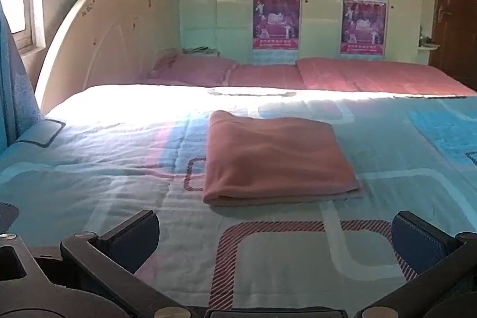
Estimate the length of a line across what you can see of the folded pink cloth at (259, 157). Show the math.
Actual size: about 24.6 cm
Edge pixels: (205, 157), (346, 157)
Size in the image = 346 - 205 = 141 px
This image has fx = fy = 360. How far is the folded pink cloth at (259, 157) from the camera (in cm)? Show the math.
Distance = focal length * actual size / size in the image = 360 * 24.6 / 141 = 62.8 cm
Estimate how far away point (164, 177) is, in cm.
55.7
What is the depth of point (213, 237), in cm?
43.7
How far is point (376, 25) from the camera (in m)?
2.835
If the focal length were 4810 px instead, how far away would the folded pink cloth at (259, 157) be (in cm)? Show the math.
Distance = focal length * actual size / size in the image = 4810 * 24.6 / 141 = 839.2 cm
